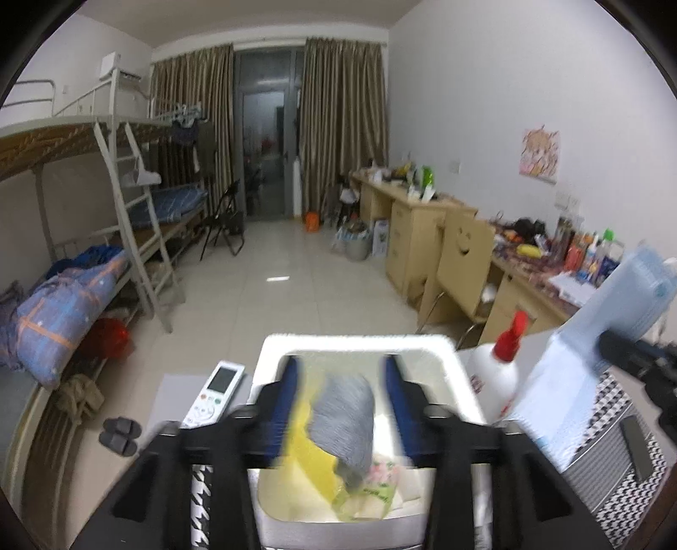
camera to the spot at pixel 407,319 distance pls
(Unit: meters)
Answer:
It's roughly 1.770 meters from the lens.
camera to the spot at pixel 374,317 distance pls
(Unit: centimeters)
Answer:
It's roughly 176.5 centimeters from the lens.
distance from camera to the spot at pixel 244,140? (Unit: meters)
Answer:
Close to 2.967 meters.
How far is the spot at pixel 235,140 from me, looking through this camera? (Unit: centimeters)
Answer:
Its depth is about 288.0 centimeters.
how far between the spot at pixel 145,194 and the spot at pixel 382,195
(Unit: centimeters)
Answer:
Approximately 201.5 centimeters.
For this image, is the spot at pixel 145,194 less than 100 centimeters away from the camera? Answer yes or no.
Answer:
no
